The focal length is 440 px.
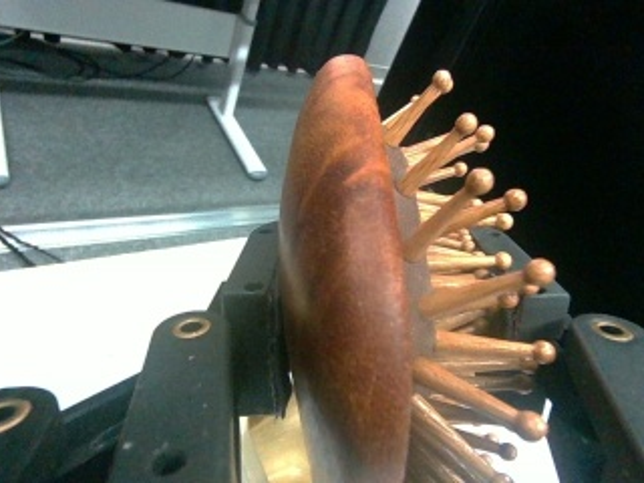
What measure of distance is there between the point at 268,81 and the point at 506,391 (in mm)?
2195

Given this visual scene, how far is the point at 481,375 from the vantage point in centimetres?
8.1

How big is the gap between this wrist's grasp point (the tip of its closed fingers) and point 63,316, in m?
0.266

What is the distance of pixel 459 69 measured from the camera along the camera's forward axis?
122.6 centimetres

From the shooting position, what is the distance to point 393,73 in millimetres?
1273

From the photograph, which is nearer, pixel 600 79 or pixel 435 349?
pixel 435 349

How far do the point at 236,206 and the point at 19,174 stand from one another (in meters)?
0.584

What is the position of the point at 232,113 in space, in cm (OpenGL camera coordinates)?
(-36.3, 51.9, -177.6)

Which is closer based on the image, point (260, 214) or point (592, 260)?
point (592, 260)

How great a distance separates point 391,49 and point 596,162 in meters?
1.780

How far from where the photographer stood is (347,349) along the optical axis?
61 mm

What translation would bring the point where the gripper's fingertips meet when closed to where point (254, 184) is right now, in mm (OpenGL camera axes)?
(-242, 202, -1379)

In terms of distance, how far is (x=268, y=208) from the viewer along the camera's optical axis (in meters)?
1.433

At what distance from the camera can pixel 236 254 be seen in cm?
39.0

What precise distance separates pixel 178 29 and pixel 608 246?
4.606 ft

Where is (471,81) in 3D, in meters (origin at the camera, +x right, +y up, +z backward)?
(0.418, 0.446, -1.200)

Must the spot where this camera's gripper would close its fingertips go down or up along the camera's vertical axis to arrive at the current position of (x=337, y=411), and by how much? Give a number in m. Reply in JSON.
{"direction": "down", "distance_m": 0.018}

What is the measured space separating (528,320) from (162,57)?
7.031 feet

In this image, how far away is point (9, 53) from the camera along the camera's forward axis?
1.552m

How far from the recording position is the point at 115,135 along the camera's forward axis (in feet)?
4.684

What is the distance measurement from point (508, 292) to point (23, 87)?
1.781 metres

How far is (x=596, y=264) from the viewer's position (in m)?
0.898

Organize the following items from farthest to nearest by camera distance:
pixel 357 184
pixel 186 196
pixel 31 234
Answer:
pixel 186 196
pixel 31 234
pixel 357 184

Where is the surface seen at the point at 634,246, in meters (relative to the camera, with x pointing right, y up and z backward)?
(0.627, -0.010, -0.852)

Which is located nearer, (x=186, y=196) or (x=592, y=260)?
(x=592, y=260)

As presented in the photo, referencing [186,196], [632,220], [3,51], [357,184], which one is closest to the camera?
[357,184]

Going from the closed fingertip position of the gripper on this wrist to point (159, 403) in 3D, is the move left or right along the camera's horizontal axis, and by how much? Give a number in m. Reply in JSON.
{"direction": "left", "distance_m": 0.035}
